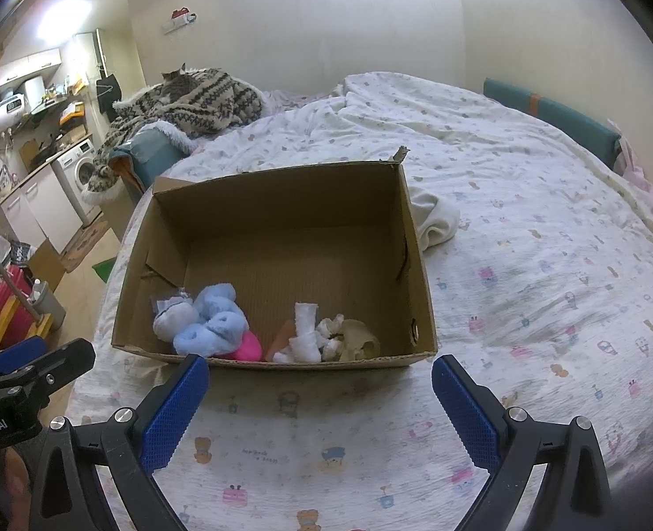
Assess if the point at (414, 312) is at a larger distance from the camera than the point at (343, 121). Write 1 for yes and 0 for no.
0
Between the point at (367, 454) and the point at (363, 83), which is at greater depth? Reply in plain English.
I'd go with the point at (363, 83).
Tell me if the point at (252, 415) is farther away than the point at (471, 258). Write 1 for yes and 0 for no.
0
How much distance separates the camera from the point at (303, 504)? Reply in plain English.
Estimated at 6.0 inches.
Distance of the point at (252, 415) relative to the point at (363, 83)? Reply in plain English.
56.6 inches
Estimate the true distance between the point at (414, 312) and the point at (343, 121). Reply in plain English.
It's about 32.1 inches.
